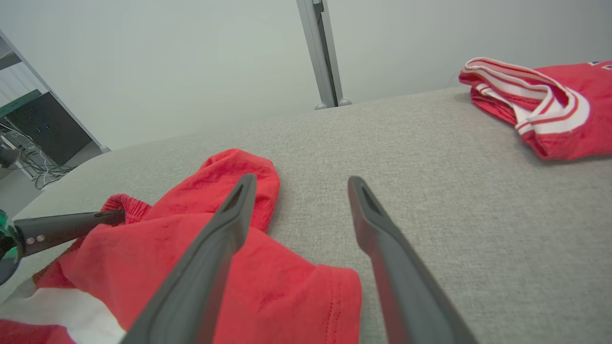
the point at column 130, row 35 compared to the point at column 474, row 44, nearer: The point at column 474, row 44.
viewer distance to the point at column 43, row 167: 60.1 inches.
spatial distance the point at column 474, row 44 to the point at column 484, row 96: 14.3 inches.
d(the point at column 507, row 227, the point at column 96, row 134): 51.1 inches.
